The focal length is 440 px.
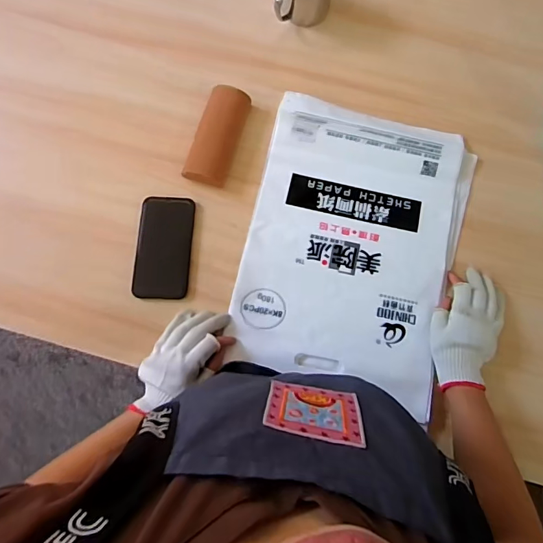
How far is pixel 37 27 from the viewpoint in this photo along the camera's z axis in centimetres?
73.4

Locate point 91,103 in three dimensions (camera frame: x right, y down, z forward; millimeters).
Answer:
(-289, -272, 713)

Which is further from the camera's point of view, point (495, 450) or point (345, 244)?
point (345, 244)

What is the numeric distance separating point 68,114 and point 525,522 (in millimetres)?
830

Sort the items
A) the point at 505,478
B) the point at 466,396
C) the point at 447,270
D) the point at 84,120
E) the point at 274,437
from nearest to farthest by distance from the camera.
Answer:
the point at 274,437 < the point at 505,478 < the point at 466,396 < the point at 447,270 < the point at 84,120

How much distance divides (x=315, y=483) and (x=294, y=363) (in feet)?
1.060

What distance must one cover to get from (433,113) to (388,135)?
99 mm

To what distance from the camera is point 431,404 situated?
1.928 feet

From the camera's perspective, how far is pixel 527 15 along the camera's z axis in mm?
689

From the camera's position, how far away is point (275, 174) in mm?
664

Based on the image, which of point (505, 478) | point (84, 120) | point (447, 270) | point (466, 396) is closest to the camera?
point (505, 478)

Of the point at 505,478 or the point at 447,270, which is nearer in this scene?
the point at 505,478

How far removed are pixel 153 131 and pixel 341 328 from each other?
42.3cm

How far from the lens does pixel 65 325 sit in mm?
640

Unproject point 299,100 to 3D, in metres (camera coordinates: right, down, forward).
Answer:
(0.044, -0.269, 0.663)

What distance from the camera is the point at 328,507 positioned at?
27.7cm

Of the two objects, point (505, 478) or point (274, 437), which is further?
point (505, 478)

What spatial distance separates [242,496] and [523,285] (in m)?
0.531

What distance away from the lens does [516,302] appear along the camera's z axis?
62.6 cm

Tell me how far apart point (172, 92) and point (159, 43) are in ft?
0.342

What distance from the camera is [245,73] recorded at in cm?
69.9

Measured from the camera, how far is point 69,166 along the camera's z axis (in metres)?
0.697

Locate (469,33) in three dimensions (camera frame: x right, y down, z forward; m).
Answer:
(0.348, -0.419, 0.708)
